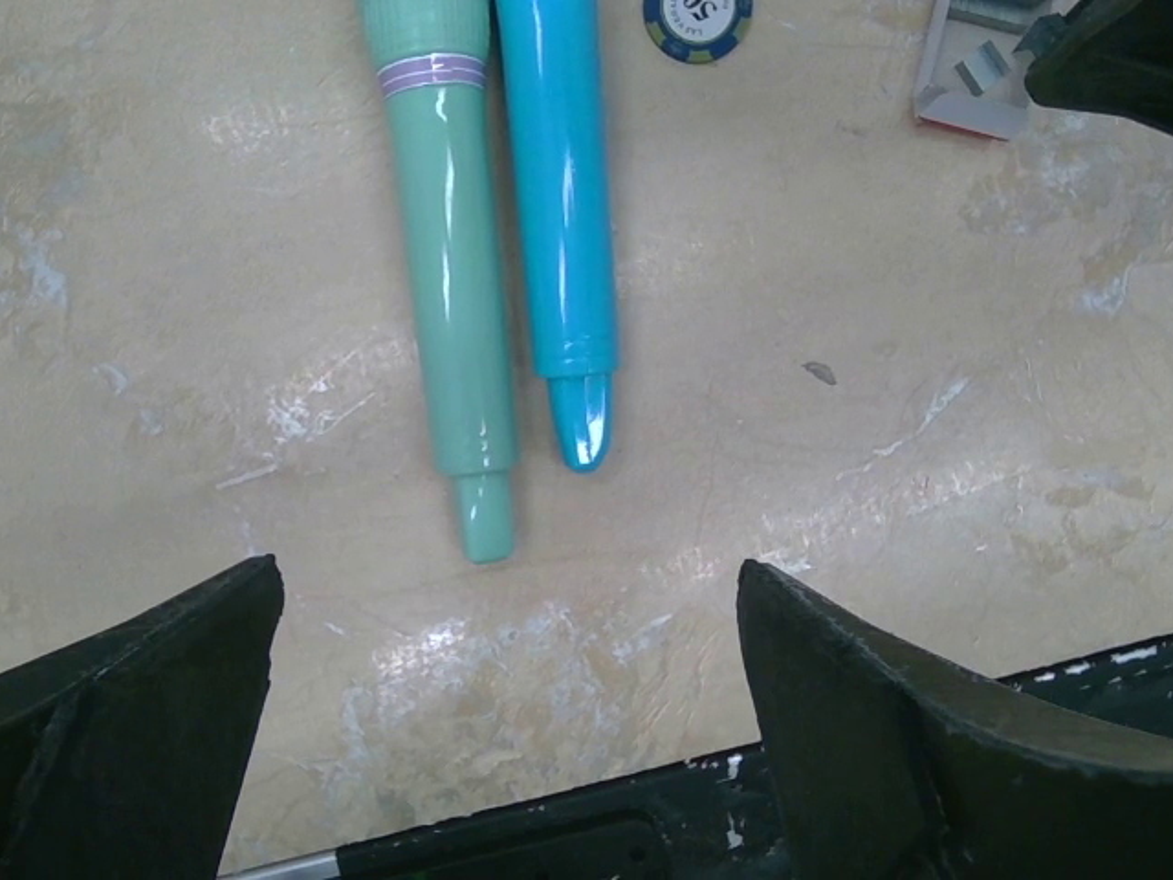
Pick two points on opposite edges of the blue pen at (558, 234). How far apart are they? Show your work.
Real size: about 3.1 cm
Edge pixels: (522, 237), (610, 230)
Size in the image = sqrt((610 - 522)^2 + (237 - 230)^2) = 88 px
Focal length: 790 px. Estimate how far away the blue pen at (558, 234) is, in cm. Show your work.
Distance from the camera = focal length * real size / size in the image = 790 * 3.1 / 88 = 27.8 cm
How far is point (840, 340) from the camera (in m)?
0.303
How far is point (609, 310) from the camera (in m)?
0.278
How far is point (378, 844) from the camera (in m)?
0.327
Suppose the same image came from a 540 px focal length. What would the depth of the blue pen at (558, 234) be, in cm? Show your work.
Distance from the camera = focal length * real size / size in the image = 540 * 3.1 / 88 = 19.0 cm
